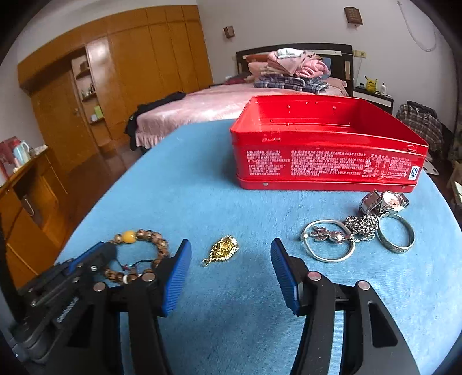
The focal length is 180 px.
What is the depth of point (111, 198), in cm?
24.6
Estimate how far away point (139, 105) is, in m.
1.441
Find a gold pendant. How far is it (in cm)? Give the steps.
Pixel: (223, 249)
Endpoints: (202, 265), (236, 240)
Size in pixels = √((236 - 202)² + (265 - 240)²) = 42 px
True size ≈ 3.5 cm
Depth = focal length · true size / size in pixels = 180 · 3.5 / 42 = 15.0 cm
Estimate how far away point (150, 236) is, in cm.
15.8
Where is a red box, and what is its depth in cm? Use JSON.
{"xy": [292, 142], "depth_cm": 15.1}
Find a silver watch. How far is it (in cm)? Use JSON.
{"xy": [376, 203], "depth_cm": 12.2}
